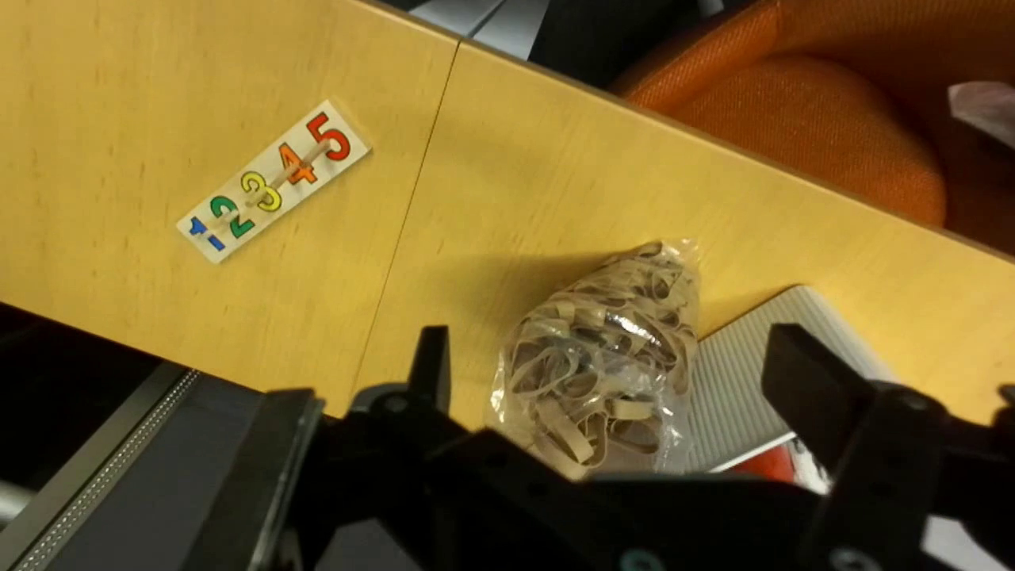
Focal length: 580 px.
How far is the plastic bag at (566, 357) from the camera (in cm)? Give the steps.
Real size ≈ 14.3 cm
Opposite edges: (499, 355), (689, 362)
Size in the image = √((689 − 499)² + (362 − 355)²) = 190 px
Depth = focal length × real size ÷ size in the image = 580 × 14.3 ÷ 190 = 43.7 cm
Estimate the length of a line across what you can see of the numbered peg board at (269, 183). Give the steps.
Real size ≈ 5.2 cm
Opposite edges: (252, 161), (289, 209)
Size in the image = √((289 − 252)² + (209 − 161)²) = 61 px
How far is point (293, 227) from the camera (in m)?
0.557
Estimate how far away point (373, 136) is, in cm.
49.9
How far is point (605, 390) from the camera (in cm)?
39.8
